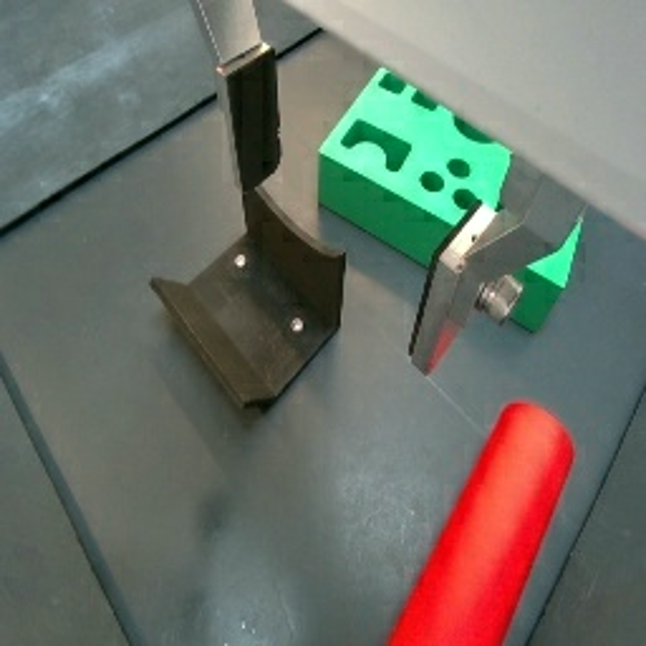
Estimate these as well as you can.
The estimated distance from the green board at x=417, y=165 to the smooth red cylinder at x=493, y=531 is 243 millimetres.
In the real scene, the dark fixture at x=253, y=316 and point x=432, y=576 are separated by 202 millimetres, point to point.
The distance between the camera and the green board at x=417, y=165 comes out to 366 millimetres.
Weighing the dark fixture at x=253, y=316 against the smooth red cylinder at x=493, y=531 for camera distance, the nearer is the smooth red cylinder.
Measured from the camera, point x=160, y=137 is 456 millimetres away.
The camera is separated from point x=518, y=561 by 229 millimetres.
The camera is separated from point x=632, y=410 by 316 millimetres.
Relative to the camera, point x=71, y=31 sits at a depth of 410 millimetres.
